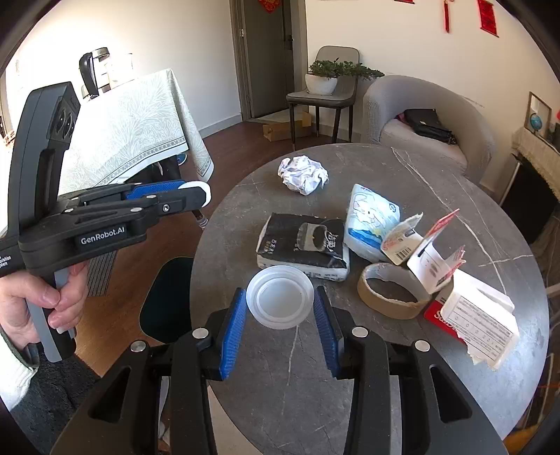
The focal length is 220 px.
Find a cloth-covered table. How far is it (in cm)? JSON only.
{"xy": [130, 123], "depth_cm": 44.1}
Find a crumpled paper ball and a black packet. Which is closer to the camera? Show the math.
Crumpled paper ball: pixel (303, 173), depth ≈ 23.3 cm
Black packet: pixel (303, 245), depth ≈ 16.9 cm
Compare the depths: 16.9 < 23.3
Answer: black packet
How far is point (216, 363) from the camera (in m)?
0.066
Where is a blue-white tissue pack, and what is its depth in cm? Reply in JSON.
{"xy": [371, 217], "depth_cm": 17.3}
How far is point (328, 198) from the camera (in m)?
0.246
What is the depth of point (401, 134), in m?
0.845
